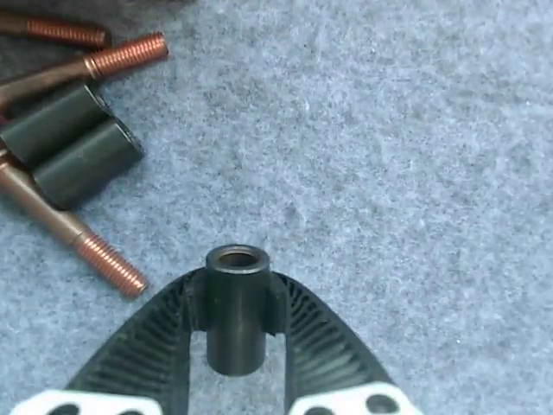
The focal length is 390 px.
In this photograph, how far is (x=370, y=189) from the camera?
0.151 metres

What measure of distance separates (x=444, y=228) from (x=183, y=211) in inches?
3.94

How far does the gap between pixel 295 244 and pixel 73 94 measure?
9.4 cm

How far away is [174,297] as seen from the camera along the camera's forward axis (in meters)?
0.109

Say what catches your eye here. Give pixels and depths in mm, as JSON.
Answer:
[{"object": "black sleeve", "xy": [235, 271], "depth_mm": 109}]

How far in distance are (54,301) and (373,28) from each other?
0.158 m

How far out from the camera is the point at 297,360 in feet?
0.293

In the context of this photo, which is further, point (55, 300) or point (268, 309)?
point (55, 300)

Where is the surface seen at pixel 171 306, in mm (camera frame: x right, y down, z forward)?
(-30, 27, 106)

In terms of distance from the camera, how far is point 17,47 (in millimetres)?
150

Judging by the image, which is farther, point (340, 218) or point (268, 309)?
point (340, 218)

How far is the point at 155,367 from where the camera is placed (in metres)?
0.087

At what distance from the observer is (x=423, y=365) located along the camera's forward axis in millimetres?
147

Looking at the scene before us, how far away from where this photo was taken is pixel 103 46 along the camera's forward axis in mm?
144

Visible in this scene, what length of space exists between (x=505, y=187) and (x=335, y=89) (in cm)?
7.5

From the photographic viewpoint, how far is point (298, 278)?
148mm

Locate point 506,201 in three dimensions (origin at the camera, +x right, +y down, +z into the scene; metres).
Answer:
(0.085, -0.002, 0.149)
